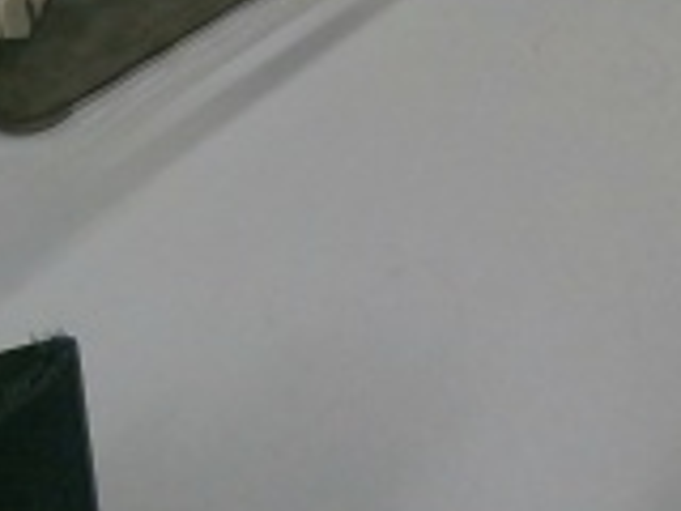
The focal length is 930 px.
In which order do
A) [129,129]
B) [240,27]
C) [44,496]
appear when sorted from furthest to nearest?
[240,27] → [129,129] → [44,496]

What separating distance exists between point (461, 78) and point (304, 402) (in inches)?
4.66

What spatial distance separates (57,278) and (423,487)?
3.46 inches

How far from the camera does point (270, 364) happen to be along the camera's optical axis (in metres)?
0.18

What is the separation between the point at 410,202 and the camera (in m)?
0.22

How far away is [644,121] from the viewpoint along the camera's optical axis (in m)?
0.25

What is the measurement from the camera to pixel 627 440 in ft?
0.56

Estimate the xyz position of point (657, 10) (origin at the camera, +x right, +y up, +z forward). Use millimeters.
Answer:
(102, 79, 290)

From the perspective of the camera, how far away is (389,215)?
21.6 centimetres

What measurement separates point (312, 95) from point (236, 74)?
0.02 metres

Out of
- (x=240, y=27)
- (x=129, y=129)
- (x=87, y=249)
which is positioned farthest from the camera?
(x=240, y=27)

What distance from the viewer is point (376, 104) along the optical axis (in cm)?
24.7

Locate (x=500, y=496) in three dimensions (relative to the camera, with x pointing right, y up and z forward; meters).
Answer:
(0.029, -0.043, 0.163)

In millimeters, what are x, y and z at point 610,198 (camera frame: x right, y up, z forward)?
(67, 14, 223)

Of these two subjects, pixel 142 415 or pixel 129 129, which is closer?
pixel 142 415

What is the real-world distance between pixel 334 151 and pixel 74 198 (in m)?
0.06

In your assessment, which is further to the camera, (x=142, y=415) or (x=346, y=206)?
(x=346, y=206)

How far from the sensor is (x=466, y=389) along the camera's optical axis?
180 mm

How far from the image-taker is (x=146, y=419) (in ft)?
0.57

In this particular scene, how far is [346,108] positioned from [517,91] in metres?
0.05

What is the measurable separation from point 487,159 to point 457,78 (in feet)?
0.12

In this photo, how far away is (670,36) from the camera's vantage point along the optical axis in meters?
0.28

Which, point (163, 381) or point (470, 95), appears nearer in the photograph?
point (163, 381)
